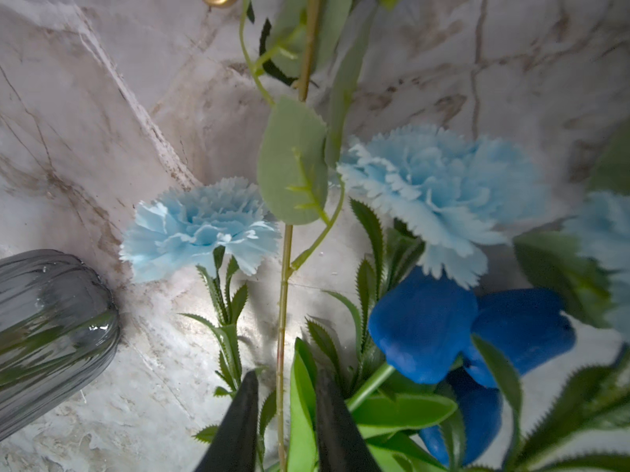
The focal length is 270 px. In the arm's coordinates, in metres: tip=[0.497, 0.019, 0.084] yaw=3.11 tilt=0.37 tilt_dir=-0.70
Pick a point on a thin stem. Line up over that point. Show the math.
Thin stem: at (283, 285)
Spot straight below the gripper: (321, 300)
Gap right in the image ≈ -0.021 m
Gap up in the image ≈ 0.008 m
Image right, in the arm's axes = (cos(yaw), sin(yaw)) = (cos(3.11), sin(3.11)) = (-1.000, 0.032)
Image up, in the arm's axes = (-sin(yaw), cos(yaw)) = (-0.032, -1.000)
Move = gap right * image right + gap up * image up = -0.021 * (-1.000, 0.032) + 0.008 * (-0.032, -1.000) = (0.021, -0.009) m
Target = tip + move = (0.497, 0.019) + (0.021, -0.009) = (0.518, 0.010) m
Length of the move = sqrt(0.021^2 + (-0.009)^2) = 0.023 m
Lined up before the move (within 0.02 m)? 0.023 >= 0.02, so no
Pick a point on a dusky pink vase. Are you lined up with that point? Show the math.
Dusky pink vase: at (8, 318)
Spot straight below the gripper: (321, 300)
Gap right in the image ≈ -0.167 m
Gap up in the image ≈ -0.008 m
Image right, in the arm's axes = (cos(yaw), sin(yaw)) = (cos(3.11), sin(3.11)) = (-1.000, 0.032)
Image up, in the arm's axes = (-sin(yaw), cos(yaw)) = (-0.032, -1.000)
Move = gap right * image right + gap up * image up = -0.167 * (-1.000, 0.032) + (-0.008) * (-0.032, -1.000) = (0.167, 0.003) m
Target = tip + move = (0.497, 0.019) + (0.167, 0.003) = (0.664, 0.022) m
Length of the move = sqrt(0.167^2 + 0.003^2) = 0.167 m
Lined up (within 0.02 m)? 0.167 >= 0.02, so no
